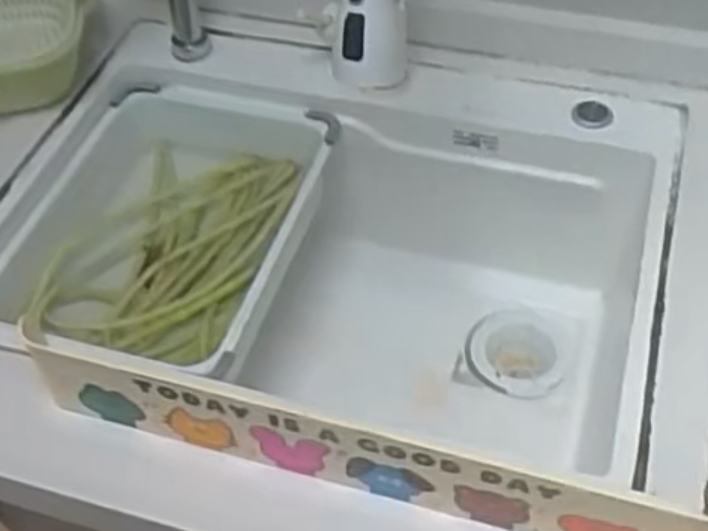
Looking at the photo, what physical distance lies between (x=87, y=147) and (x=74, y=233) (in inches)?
3.80

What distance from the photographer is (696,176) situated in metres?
0.937

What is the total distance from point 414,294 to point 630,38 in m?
0.353

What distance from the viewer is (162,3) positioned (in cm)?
100.1

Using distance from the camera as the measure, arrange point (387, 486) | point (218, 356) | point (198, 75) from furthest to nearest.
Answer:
point (198, 75)
point (218, 356)
point (387, 486)

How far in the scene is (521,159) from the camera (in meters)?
0.907

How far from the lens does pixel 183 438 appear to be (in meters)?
0.674

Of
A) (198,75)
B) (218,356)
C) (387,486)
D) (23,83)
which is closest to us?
(387,486)

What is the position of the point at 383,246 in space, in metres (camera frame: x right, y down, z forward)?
(0.032, -0.021, 1.036)

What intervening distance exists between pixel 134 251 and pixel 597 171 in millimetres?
459

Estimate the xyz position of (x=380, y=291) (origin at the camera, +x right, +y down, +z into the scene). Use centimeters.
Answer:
(3.0, 3.0, 105.2)

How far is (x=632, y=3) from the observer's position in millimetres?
863

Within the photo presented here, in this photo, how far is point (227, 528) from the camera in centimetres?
63.3

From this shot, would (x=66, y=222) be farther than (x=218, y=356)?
Yes

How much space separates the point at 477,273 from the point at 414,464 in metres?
0.460

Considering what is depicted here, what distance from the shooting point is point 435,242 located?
3.342 ft

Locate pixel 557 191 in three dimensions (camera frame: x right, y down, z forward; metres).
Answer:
(0.201, -0.074, 0.929)

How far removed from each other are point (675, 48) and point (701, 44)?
0.022 meters

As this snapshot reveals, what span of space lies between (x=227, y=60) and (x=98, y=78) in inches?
5.33

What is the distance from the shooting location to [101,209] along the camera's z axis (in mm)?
932

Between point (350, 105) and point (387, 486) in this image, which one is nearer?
point (387, 486)

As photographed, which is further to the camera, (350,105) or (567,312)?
(567,312)

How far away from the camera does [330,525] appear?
0.640m
